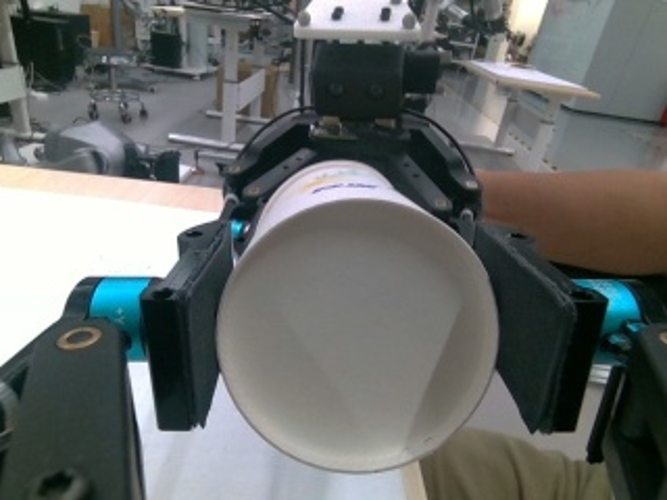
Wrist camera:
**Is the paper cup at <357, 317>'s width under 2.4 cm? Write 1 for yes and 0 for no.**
0

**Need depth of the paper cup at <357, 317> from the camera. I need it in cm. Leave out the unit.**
8

